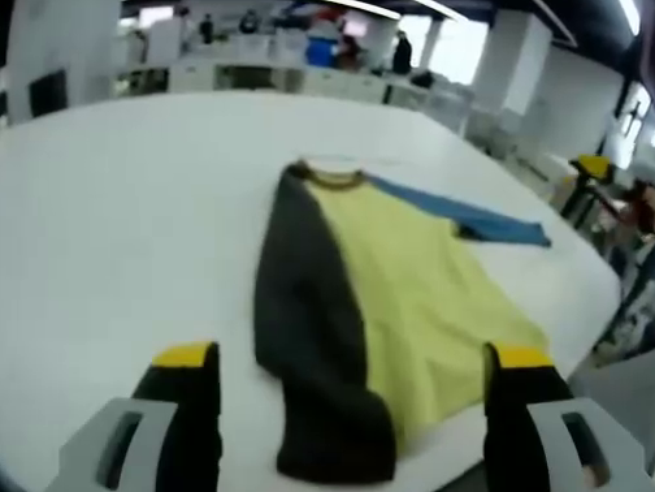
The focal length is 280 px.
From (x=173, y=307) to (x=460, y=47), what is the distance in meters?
7.247

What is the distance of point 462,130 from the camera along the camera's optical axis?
86.25 inches

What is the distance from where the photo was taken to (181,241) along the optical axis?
0.315m

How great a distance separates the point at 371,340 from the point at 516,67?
178.88 inches

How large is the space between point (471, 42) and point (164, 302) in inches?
279.55

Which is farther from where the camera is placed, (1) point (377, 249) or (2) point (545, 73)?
(2) point (545, 73)

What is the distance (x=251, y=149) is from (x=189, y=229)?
0.903 ft

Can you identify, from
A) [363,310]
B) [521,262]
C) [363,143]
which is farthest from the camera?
[363,143]

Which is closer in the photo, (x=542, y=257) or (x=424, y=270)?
(x=424, y=270)

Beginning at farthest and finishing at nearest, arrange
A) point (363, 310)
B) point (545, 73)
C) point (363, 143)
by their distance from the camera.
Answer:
point (545, 73) → point (363, 143) → point (363, 310)

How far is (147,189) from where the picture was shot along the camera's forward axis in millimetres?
378

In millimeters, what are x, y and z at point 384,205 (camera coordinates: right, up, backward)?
(93, 67, -445)

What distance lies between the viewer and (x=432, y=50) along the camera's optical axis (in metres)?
5.547

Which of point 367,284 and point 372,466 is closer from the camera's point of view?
point 372,466

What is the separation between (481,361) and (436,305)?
8.7 centimetres

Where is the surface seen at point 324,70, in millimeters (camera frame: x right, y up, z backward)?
(-54, 1494, -2039)

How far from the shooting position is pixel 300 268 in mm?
290

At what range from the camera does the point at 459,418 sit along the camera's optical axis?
202 mm

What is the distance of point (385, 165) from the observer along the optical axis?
59.4cm

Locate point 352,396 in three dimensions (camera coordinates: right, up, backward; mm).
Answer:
(18, -118, -194)

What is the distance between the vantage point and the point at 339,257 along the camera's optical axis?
0.983 feet

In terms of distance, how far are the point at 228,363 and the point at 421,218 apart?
35.8cm

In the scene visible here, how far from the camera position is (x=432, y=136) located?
89.6cm
